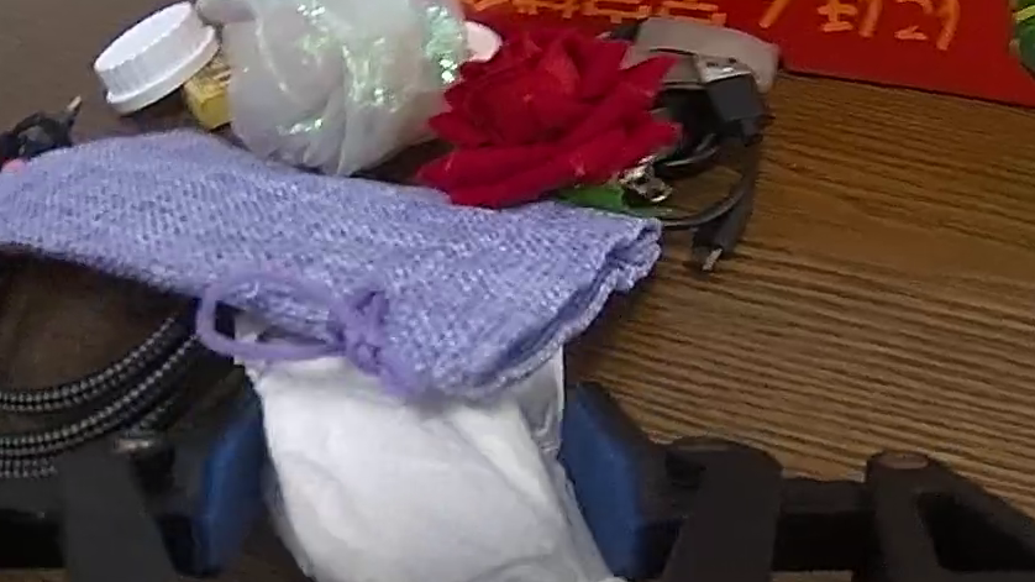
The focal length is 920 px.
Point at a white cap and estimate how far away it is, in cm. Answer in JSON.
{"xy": [169, 47], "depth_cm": 27.7}
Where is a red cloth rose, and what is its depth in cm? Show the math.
Pixel: (553, 114)
Edge pixels: (432, 124), (652, 105)
Apparent size = √((652 − 432)² + (124 − 105)²) = 221 px
Actual size ≈ 5.0 cm
Depth = focal length × actual size ÷ apparent size = 920 × 5.0 ÷ 221 = 20.8 cm
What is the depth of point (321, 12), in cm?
21.0
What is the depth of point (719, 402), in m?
0.17
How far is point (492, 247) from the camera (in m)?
0.15
